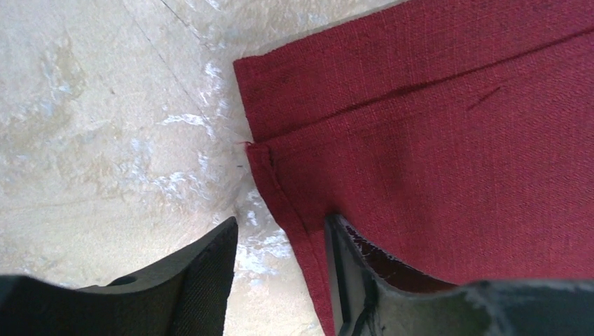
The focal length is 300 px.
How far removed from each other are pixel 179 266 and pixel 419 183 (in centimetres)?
10.8

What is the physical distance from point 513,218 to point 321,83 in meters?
0.12

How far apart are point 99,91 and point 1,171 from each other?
2.60 inches

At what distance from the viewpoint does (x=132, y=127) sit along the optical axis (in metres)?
0.13

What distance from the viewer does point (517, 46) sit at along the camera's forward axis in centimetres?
11.4

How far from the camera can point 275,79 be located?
4.68 inches

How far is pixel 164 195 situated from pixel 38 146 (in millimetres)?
56

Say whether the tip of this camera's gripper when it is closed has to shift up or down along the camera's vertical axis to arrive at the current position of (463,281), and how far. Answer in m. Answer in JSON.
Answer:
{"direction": "down", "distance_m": 0.038}

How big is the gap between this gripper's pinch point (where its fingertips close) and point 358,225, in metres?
0.04

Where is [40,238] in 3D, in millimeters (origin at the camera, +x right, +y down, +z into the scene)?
(-136, 35, 155)

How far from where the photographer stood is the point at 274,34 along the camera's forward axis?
11.1cm

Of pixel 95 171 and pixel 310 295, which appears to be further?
pixel 310 295

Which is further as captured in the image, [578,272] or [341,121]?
[578,272]

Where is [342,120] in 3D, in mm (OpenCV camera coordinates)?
(17, -21, 125)

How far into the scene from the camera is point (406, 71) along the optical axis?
11.8 centimetres

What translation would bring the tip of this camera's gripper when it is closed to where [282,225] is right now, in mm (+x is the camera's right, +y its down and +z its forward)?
(-2, 2, 3)

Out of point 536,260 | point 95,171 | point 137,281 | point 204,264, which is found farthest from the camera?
point 536,260

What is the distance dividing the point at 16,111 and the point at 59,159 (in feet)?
0.08

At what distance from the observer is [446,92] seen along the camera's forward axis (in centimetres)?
12.0

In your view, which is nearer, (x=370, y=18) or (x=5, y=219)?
(x=370, y=18)

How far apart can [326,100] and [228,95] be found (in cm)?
4.0

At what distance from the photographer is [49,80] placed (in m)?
0.12

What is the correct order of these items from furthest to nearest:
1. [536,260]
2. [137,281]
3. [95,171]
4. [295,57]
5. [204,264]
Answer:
1. [536,260]
2. [95,171]
3. [295,57]
4. [204,264]
5. [137,281]

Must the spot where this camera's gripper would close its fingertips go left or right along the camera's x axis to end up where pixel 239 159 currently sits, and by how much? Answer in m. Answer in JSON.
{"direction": "left", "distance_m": 0.020}

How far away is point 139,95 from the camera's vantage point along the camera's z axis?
0.397 feet

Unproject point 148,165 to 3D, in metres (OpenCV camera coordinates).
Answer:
(-0.070, -0.003, 0.136)

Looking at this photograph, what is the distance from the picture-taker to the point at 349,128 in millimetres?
127
